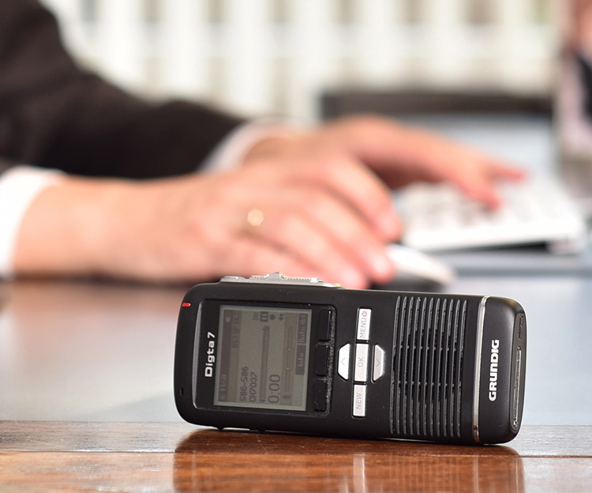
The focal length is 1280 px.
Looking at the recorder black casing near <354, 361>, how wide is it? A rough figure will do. 5 cm.
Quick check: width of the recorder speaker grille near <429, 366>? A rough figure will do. 2 cm.
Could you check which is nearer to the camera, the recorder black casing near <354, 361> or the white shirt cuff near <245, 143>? The recorder black casing.
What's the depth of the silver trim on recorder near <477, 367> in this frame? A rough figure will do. 42 cm.
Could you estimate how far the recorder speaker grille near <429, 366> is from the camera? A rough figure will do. 43 cm.
